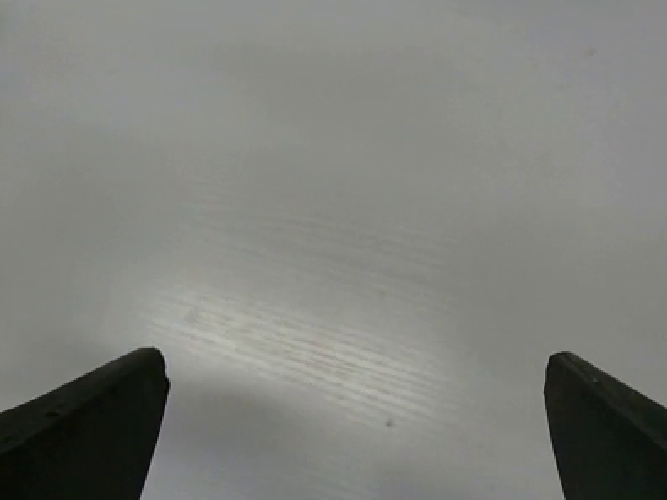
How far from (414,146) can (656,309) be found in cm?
13.9

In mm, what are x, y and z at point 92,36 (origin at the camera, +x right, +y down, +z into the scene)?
(-144, -127, 411)

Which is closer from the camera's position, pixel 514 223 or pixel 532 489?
pixel 532 489

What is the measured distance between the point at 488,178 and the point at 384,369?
106mm

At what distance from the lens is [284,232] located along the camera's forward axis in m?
0.340

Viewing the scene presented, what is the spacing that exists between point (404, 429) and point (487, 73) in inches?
7.22

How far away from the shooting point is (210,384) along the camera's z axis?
32.5 centimetres

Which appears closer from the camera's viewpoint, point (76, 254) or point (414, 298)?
point (414, 298)

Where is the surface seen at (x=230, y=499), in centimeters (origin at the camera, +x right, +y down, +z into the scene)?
(-4.8, 11.6, 30.5)

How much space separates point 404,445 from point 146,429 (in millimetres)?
176

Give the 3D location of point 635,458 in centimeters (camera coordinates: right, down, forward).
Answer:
(4.4, 3.1, 9.3)

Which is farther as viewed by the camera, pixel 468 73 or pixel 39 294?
pixel 39 294

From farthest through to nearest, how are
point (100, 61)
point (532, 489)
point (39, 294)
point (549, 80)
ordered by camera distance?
point (100, 61) > point (39, 294) > point (549, 80) > point (532, 489)

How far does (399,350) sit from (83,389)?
8.05 inches

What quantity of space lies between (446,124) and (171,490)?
0.224 metres

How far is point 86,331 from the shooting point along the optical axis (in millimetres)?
351

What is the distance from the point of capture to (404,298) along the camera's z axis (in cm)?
31.4

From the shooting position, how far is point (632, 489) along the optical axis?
0.310 feet

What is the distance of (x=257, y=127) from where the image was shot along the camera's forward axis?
363mm

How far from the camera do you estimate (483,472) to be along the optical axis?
281 mm

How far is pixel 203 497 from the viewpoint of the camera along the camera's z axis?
309 mm

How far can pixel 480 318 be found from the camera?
0.302 m

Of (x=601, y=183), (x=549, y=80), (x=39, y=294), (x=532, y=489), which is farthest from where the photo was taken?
(x=39, y=294)
